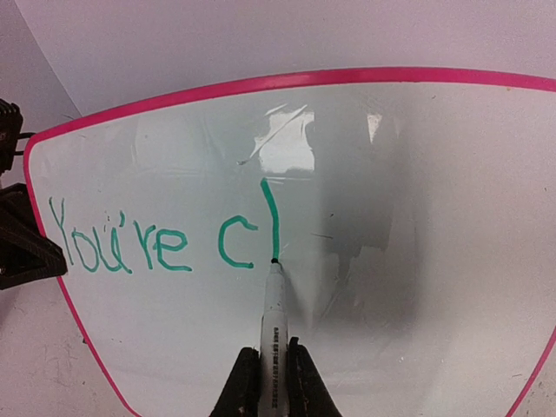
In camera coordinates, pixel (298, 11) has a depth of 15.8 inches.
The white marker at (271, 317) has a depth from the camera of 4.2 inches.
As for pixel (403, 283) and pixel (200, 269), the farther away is pixel (200, 269).
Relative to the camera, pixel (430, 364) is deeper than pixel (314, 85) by 1.2 inches.
